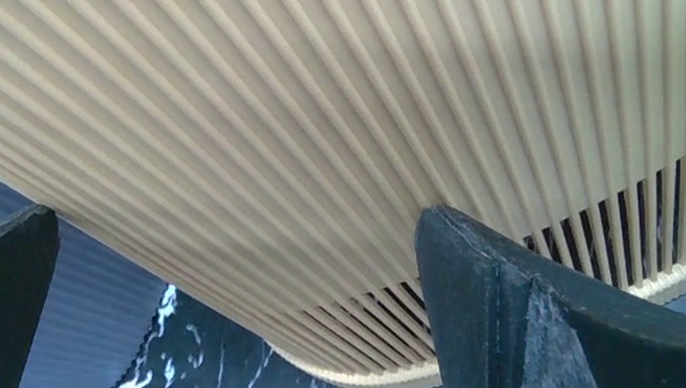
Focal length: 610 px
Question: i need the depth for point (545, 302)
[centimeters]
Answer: Point (545, 302) sits about 9.1 centimeters away.

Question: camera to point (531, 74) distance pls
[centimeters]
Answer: Roughly 12.8 centimeters.

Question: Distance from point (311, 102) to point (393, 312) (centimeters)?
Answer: approx 8.8 centimeters

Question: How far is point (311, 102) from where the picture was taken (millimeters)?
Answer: Approximately 123 millimeters.

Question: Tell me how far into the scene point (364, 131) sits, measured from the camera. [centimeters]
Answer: It's about 13.2 centimeters away.

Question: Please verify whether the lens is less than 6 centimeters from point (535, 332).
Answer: No.

